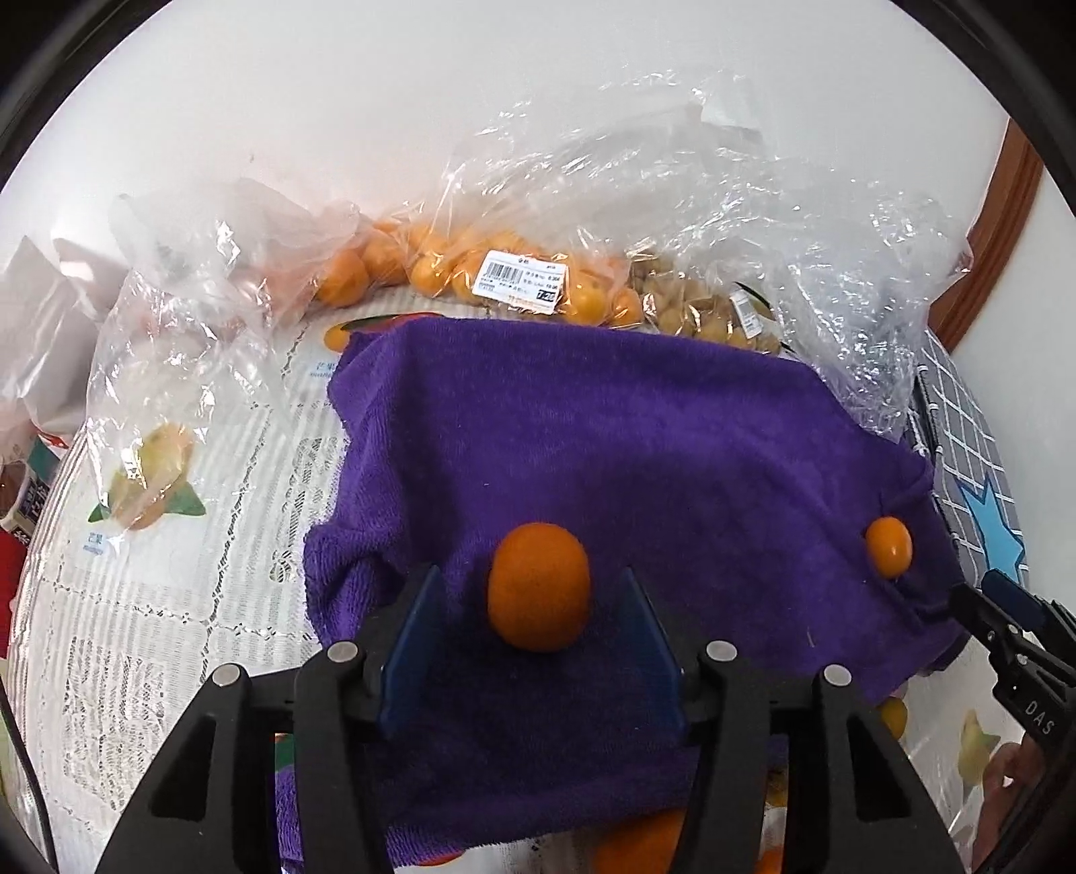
Grasp planning: width of the small orange at column 539, row 575 (cm)? A rough figure will do. Leave out the unit.

3

Can you tell how far the purple towel at column 711, row 468 is from the camera (cm)? A rough figure will do. Leave out the unit.

20

What is the direct line distance between the purple towel at column 711, row 468 and the small orange at column 539, row 575 (cm)? A rough figure will do. Leave out the unit.

13

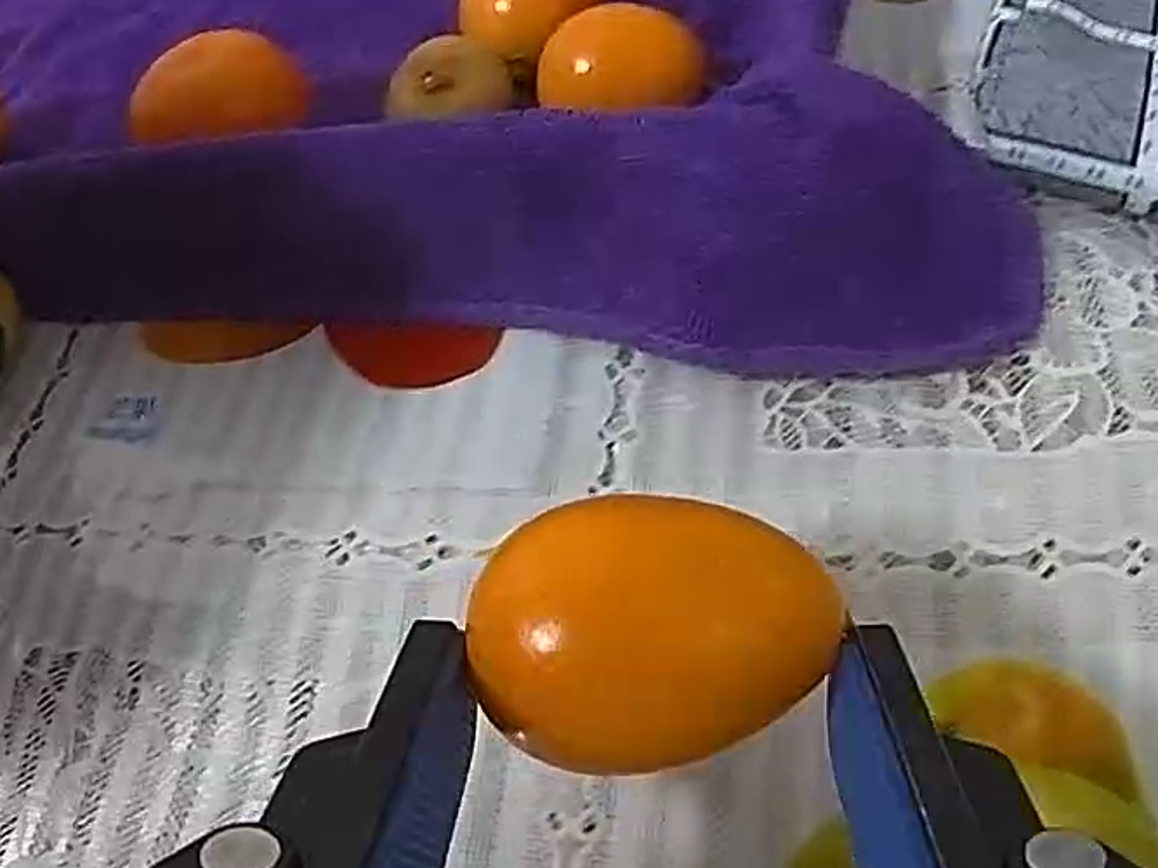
Grasp planning: width of the smooth oval orange fruit at column 634, row 629 (cm)? A rough figure will do. Leave out the unit.

4

Can you tell how far the purple towel at column 799, row 223 is from the camera (cm)? A rough figure will do. Leave out the unit.

17

What is the direct line distance between the smooth oval orange fruit at column 634, row 629 and the large orange at column 219, row 80 (cm)? A rough figure will do. Leave out the unit.

16

